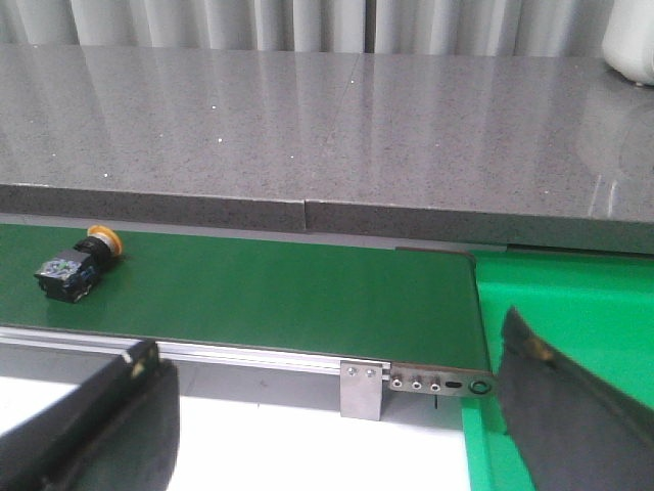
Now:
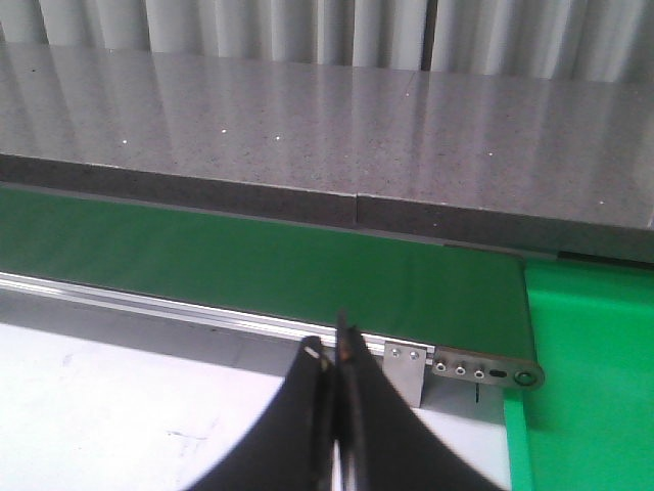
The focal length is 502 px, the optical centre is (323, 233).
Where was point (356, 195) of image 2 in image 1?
[303, 201]
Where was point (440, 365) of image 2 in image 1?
[397, 381]
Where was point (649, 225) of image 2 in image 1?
[590, 214]
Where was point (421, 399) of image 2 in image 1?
[381, 412]
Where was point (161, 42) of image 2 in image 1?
[90, 33]
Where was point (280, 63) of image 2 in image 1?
[219, 52]
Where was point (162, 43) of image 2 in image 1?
[91, 34]
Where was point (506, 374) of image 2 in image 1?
[461, 385]
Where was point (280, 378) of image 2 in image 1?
[238, 403]
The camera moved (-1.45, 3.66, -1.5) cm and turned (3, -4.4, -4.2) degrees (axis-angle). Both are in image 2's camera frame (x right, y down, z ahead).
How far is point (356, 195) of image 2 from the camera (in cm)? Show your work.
Match in image 1: (303, 201)
Lens distortion: small
Without the rotation = (303, 201) rotated by (-3, 4.4, 4.2) degrees = (343, 227)
Disparity in y = 227 − 195 = 32 px
Pixels from centre = 227 − 233 = -6 px
Depth = (focal length × move down − pixels from centre × move ahead) ÷ disparity = (502 × 3.66 − (-6) × (-1.5)) ÷ 32 = (1837.32 − 9) ÷ 32 = 1828.32 ÷ 32 = 57.1 cm
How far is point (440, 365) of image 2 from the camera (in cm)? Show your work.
Match in image 1: (397, 381)
Lens distortion: small
Without the rotation = (397, 381) rotated by (-3, 4.4, 4.2) degrees = (426, 419)
Disparity in y = 419 − 365 = 54 px
Pixels from centre = 419 − 233 = 186 px
Depth = (focal length × move down − pixels from centre × move ahead) ÷ disparity = (502 × 3.66 − 186 × (-1.5)) ÷ 54 = (1837.32 − (-279)) ÷ 54 = 2116.32 ÷ 54 = 39.2 cm
